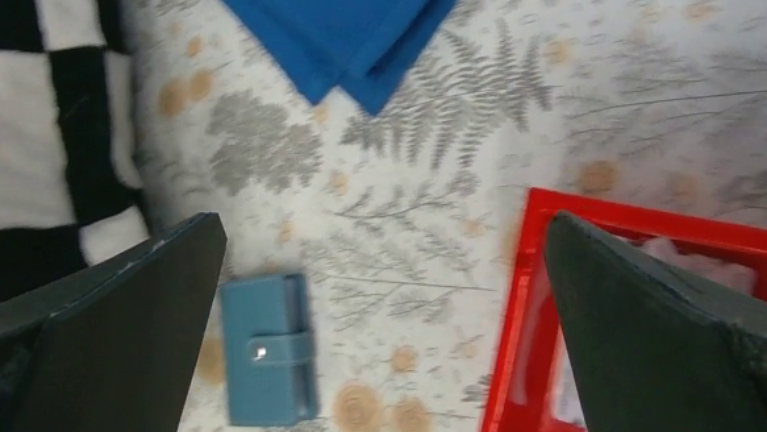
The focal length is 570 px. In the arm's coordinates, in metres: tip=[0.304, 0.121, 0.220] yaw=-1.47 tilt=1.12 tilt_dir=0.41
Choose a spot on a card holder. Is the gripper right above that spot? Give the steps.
Card holder: at (265, 302)
Where the gripper would land: (584, 230)
Error right in the picture ≈ -0.219 m
Error up in the picture ≈ -0.050 m
Picture right, in the arm's axes = (cos(yaw), sin(yaw)) = (cos(-1.47), sin(-1.47)) = (0.101, -0.995)
Picture up, in the arm's axes = (-sin(yaw), cos(yaw)) = (0.995, 0.101)
Move = error right · picture right + error up · picture up = -0.219 · (0.101, -0.995) + (-0.050) · (0.995, 0.101) = (-0.072, 0.213) m
Goal = tip + move = (0.304, 0.121) + (-0.072, 0.213) = (0.232, 0.334) m
Length of the move = √((-0.072)² + 0.213²) = 0.225 m
Lined up (within 0.02 m)? 0.225 ≥ 0.02, so no
